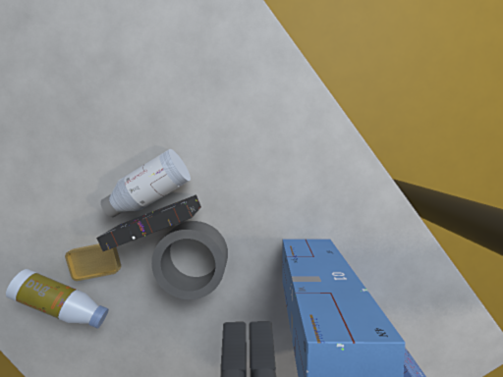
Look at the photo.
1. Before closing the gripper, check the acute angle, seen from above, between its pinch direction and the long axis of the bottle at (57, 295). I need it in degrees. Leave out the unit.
24
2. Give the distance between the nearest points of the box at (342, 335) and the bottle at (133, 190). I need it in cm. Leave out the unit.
16
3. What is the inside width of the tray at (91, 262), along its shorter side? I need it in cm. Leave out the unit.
4
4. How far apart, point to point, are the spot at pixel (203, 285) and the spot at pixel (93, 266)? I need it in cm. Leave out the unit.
18
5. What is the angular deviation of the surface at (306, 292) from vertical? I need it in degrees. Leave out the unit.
0
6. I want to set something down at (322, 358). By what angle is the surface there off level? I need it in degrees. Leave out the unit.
0
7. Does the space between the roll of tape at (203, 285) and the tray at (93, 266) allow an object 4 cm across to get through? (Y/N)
Y
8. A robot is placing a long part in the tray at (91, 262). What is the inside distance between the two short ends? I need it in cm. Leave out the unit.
7
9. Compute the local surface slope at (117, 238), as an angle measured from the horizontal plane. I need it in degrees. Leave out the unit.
0
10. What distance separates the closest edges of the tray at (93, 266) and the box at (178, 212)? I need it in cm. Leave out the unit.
2
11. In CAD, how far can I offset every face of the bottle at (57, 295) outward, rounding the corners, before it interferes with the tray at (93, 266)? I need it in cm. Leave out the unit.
1
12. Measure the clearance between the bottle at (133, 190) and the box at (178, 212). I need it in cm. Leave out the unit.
1
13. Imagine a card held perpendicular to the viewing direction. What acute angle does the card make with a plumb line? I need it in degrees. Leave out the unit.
82
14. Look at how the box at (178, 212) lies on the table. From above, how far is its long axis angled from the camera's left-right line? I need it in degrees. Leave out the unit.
21
